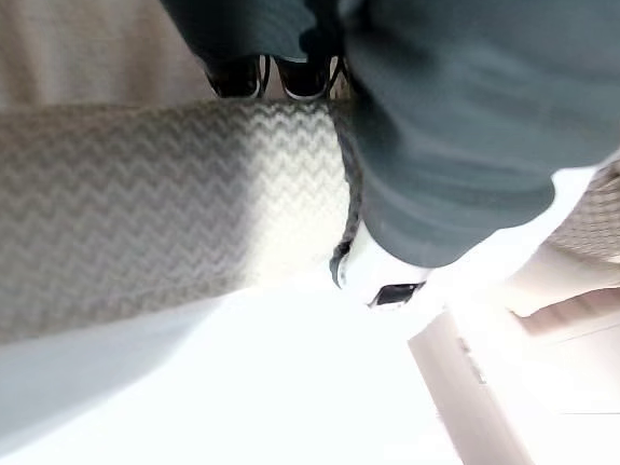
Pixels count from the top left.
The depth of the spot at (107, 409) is 137 millimeters.
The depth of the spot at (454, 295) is 117 millimeters.
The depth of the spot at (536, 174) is 68 millimeters.
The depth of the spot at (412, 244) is 81 millimeters.
